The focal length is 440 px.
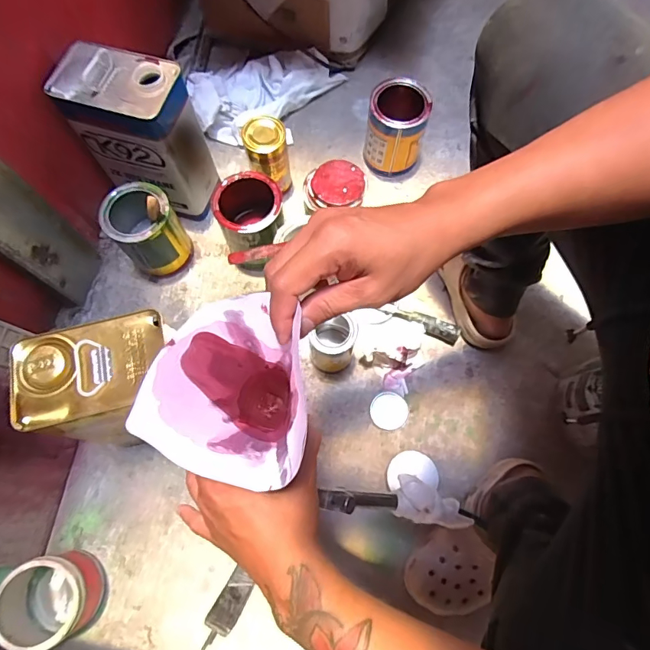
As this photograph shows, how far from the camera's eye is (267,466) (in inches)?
11.28

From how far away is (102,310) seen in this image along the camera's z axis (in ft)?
2.516

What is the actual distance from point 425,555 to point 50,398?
1.673ft

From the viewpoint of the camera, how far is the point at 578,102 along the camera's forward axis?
0.394 meters

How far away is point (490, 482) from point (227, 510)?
444 millimetres

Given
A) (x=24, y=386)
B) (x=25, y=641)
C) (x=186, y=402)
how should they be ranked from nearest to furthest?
(x=186, y=402), (x=24, y=386), (x=25, y=641)

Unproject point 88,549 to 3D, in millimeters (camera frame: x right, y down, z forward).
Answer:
(-344, 326, 634)

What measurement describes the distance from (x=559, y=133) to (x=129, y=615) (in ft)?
2.475

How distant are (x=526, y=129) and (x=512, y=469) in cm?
45.1

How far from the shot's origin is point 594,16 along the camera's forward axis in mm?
369

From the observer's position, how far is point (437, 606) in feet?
1.906

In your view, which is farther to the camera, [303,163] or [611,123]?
[303,163]

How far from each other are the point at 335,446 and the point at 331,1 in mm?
785

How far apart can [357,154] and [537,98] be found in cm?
48.1

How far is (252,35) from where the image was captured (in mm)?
879

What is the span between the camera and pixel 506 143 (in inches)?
17.27

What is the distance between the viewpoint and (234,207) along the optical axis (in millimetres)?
729

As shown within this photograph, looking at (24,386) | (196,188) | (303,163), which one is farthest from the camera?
(303,163)

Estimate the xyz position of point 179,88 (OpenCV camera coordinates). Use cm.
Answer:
(-20.7, -33.6, 62.0)

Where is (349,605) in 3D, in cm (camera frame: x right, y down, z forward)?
(1.5, 17.2, 26.7)

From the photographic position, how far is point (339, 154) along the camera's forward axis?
85.4 cm

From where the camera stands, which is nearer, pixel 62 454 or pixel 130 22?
pixel 62 454
